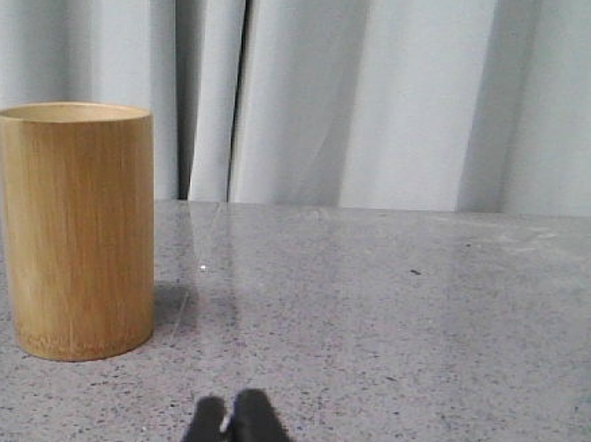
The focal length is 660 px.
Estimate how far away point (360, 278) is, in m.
0.498
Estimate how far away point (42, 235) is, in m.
0.331
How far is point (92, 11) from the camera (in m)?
0.660
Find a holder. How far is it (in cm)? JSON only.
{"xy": [74, 231], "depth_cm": 33.4}
